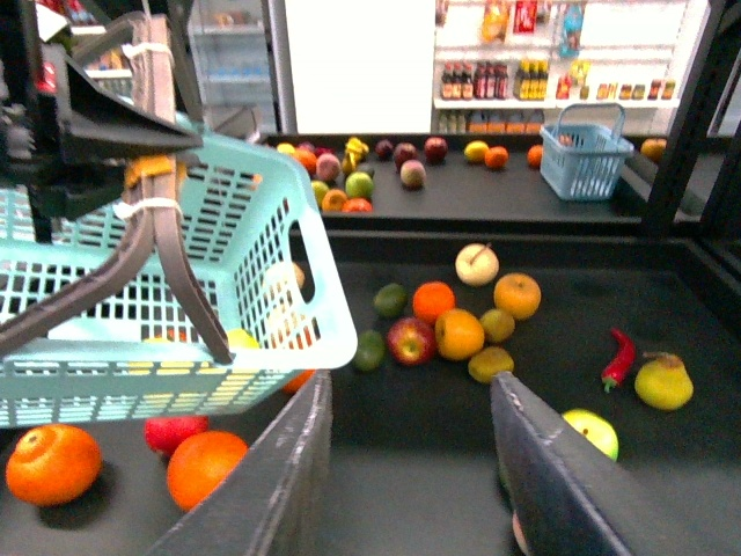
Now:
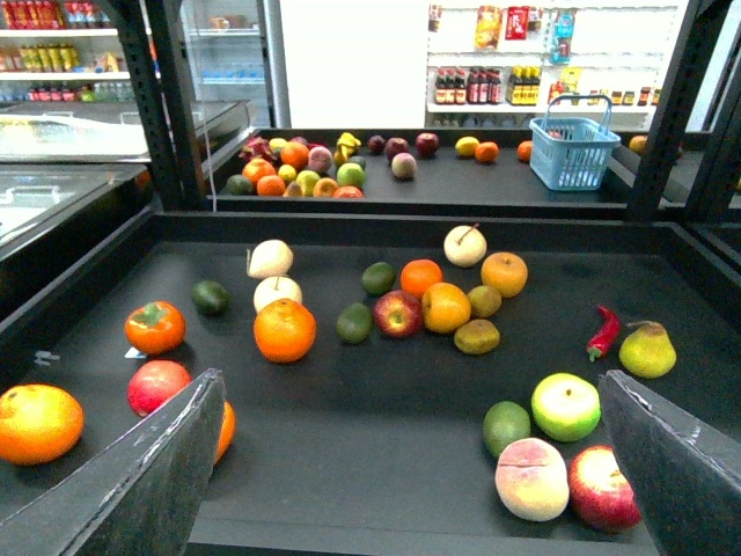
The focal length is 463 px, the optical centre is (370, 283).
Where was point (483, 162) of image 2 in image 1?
[493, 169]
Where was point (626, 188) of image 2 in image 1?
[639, 199]
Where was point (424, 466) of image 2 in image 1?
[441, 506]
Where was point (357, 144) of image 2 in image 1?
[364, 150]
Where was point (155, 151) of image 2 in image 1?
hidden
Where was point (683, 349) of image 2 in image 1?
[700, 381]
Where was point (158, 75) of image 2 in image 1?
hidden
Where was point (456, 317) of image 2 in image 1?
[470, 346]
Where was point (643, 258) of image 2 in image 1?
[657, 276]
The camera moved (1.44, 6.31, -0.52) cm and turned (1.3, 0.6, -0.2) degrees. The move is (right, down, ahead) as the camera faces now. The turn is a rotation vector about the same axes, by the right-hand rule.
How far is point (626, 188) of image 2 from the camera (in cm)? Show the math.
Same point in image 1: (639, 199)
Lens distortion: small
Without the rotation = (639, 199) rotated by (-1.3, -0.6, 0.2) degrees = (632, 211)
Parallax in y = 211 - 188 = 23 px
Pixels from centre = 211 - 283 = -72 px
Depth = (focal length · move down - pixels from centre · move ahead) / parallax = (463 · 6.31 - (-72) · (-0.52)) / 23 = (2921.53 - 37.44) / 23 = 2884.09 / 23 = 125.4 cm
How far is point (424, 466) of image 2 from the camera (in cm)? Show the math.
Same point in image 1: (441, 506)
Lens distortion: small
Without the rotation = (441, 506) rotated by (-1.3, -0.6, 0.2) degrees = (436, 519)
Parallax in y = 519 - 466 = 53 px
Pixels from centre = 519 - 283 = 236 px
Depth = (focal length · move down - pixels from centre · move ahead) / parallax = (463 · 6.31 - 236 · (-0.52)) / 53 = (2921.53 - (-122.72)) / 53 = 3044.25 / 53 = 57.4 cm
